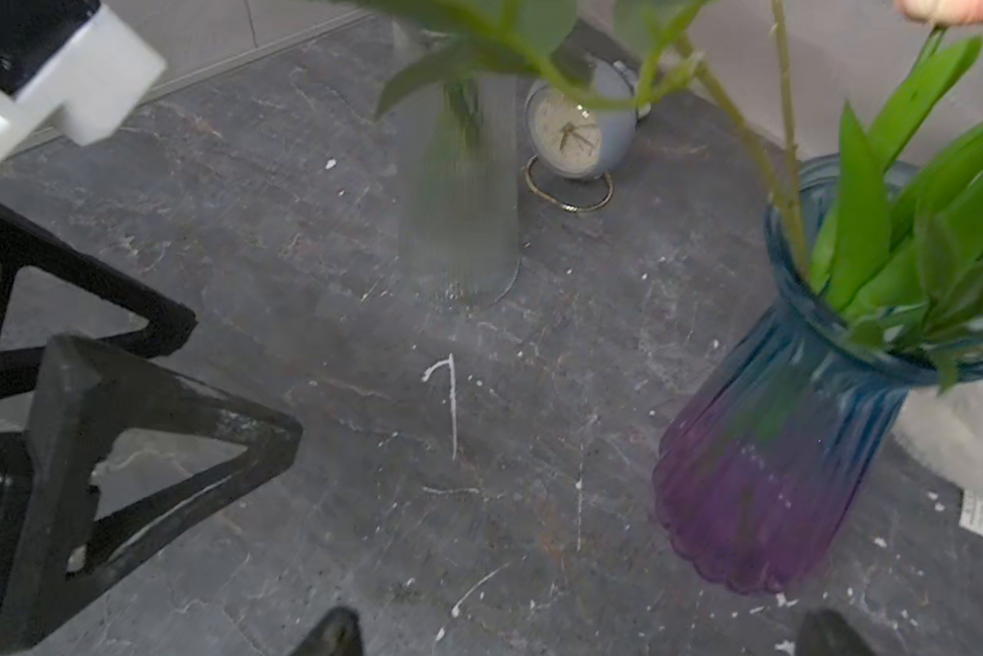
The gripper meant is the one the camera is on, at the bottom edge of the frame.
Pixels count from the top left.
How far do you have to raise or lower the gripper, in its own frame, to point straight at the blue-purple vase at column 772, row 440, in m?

down 0.113 m

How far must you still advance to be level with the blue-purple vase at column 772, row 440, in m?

0.168 m

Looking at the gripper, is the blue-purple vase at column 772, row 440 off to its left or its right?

right

